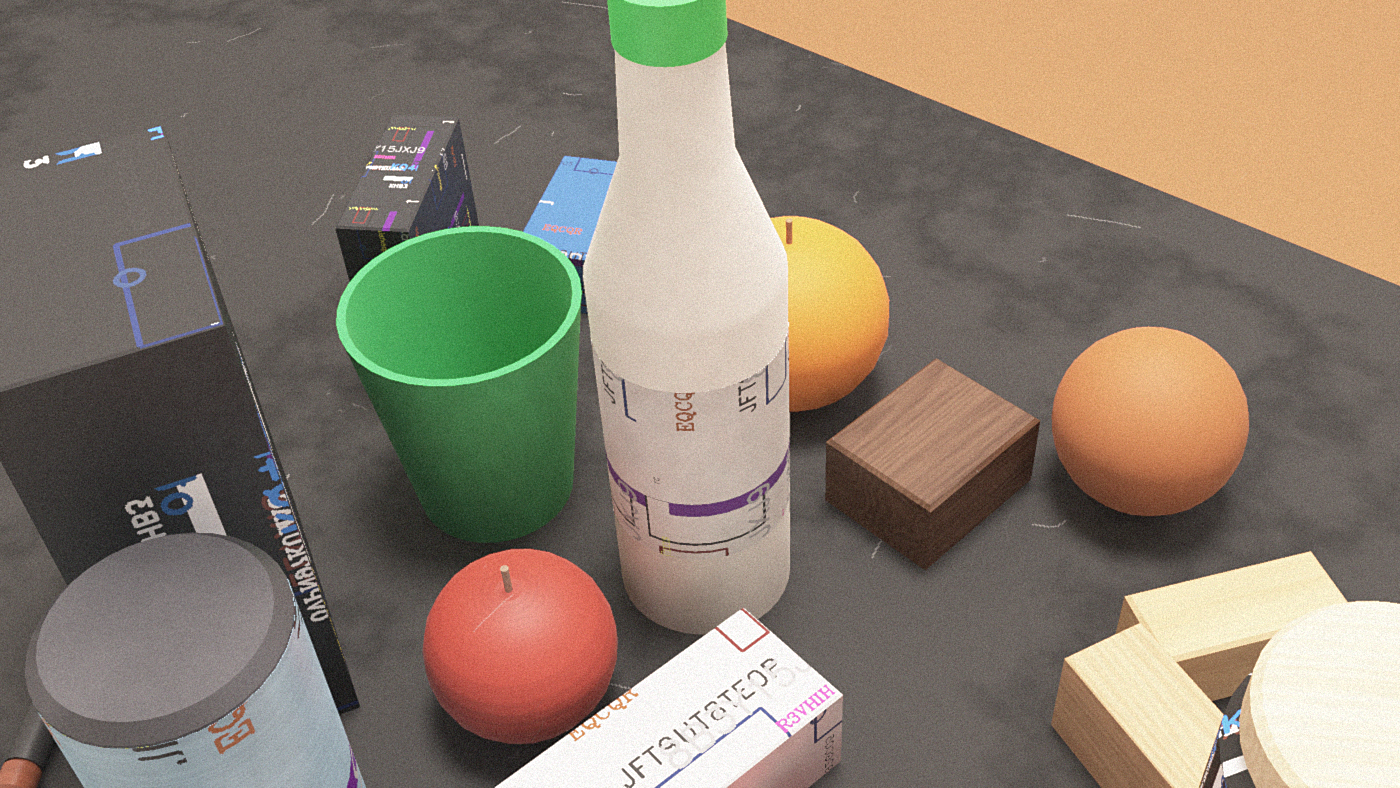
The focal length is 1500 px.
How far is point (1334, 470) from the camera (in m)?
0.554
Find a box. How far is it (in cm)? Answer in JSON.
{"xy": [134, 376], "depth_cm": 38.0}
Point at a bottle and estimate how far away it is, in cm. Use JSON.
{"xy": [689, 332], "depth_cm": 41.8}
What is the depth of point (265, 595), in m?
0.378
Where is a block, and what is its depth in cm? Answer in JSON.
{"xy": [930, 462], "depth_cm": 52.1}
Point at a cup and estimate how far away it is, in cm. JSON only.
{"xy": [463, 325], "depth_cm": 55.5}
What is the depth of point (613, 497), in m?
0.495
